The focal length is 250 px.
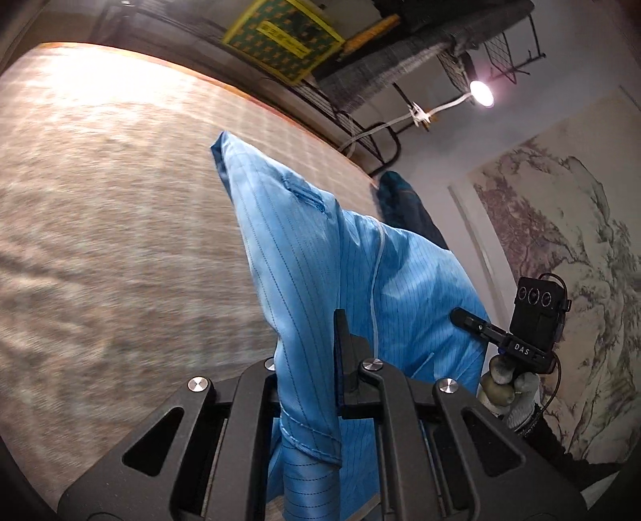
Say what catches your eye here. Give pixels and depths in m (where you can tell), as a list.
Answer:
- black wire rack [357,128]
- pale landscape painting [560,249]
- table [120,200]: 0.157 m
- coat [321,257]

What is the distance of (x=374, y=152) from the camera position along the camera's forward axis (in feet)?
4.067

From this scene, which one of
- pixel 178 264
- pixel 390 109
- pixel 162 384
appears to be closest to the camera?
pixel 162 384

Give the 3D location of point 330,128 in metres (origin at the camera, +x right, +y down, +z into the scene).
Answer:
(0.048, -0.738, 1.299)

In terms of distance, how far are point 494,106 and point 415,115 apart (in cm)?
83.7

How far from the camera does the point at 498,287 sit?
1050 mm

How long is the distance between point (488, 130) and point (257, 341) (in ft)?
5.574

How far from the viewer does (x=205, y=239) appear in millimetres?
209

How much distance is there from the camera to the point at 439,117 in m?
1.421

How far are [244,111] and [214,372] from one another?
0.372 metres

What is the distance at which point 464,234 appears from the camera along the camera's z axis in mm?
1223

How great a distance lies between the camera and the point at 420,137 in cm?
151.6

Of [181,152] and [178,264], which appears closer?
[178,264]

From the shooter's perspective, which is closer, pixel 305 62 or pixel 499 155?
pixel 305 62

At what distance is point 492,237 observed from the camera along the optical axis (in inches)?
43.22

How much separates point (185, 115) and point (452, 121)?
67.34 inches

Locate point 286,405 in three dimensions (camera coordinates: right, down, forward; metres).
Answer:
(-0.011, 0.048, 0.069)

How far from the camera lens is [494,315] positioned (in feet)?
3.426
